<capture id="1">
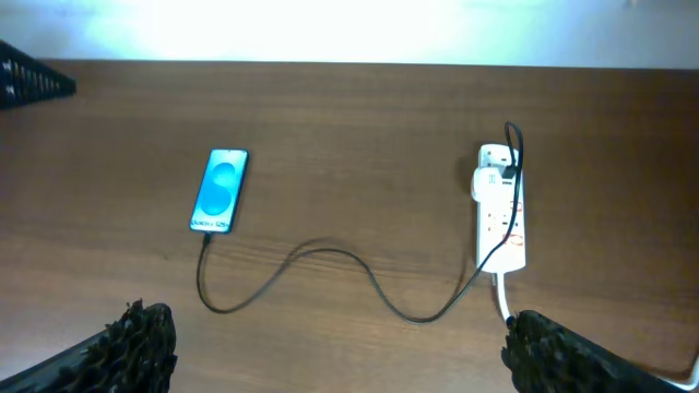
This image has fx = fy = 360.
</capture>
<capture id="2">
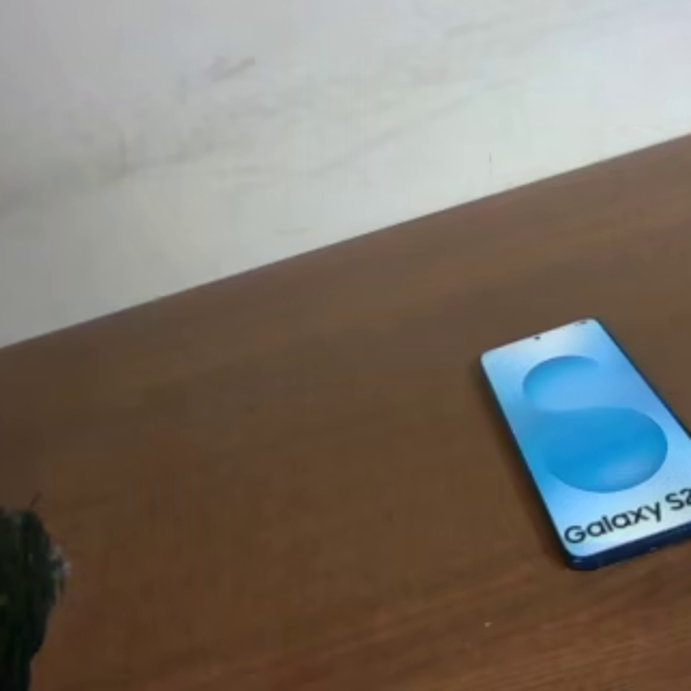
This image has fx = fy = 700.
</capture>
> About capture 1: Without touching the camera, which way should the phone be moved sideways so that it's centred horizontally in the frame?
Right.
